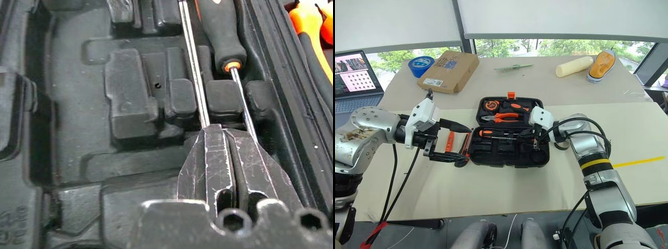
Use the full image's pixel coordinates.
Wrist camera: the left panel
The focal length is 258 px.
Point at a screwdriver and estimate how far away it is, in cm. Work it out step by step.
Position in the image: (218, 24)
Edges: (214, 60), (245, 52)
Apparent size = sqrt((245 - 214)^2 + (60 - 52)^2) = 32 px
Real size ≈ 1.8 cm
Depth = focal length * real size / apparent size = 258 * 1.8 / 32 = 14.5 cm
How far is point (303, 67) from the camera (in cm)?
13.8
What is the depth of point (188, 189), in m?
0.068
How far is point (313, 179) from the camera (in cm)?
11.3
